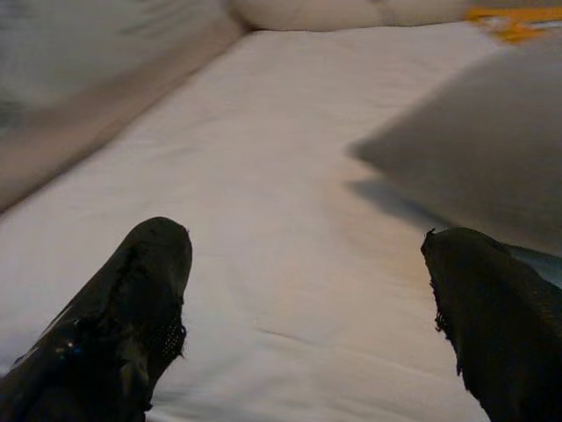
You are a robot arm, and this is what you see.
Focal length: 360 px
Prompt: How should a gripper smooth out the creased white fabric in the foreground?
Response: Pinch an edge of the fabric lightly and pull it slowly until the creases flatten.

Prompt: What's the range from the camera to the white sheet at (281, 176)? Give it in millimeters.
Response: ~465 mm

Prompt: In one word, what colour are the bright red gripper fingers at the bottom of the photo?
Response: Black

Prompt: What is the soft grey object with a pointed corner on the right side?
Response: A pillow

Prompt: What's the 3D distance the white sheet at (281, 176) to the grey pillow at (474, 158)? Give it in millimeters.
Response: ~237 mm

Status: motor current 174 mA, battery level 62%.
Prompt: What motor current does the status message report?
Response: The motor current is reported as 174 mA.

